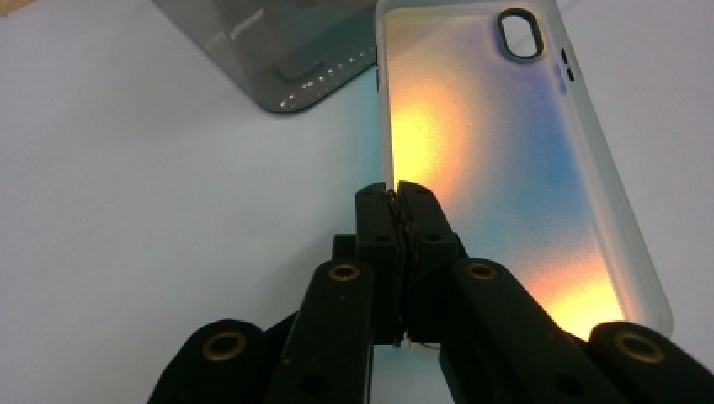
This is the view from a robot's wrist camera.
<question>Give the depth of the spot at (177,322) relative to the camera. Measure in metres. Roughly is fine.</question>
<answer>0.14 m</answer>
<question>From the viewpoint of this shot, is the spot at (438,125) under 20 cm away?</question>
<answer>yes</answer>
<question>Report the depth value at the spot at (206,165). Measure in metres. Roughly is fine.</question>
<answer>0.17 m</answer>
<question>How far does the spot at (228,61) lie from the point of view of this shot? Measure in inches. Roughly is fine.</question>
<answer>8 in</answer>
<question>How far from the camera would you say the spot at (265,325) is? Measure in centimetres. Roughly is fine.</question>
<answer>13 cm</answer>
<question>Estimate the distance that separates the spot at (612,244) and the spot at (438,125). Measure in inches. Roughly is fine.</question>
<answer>2 in</answer>
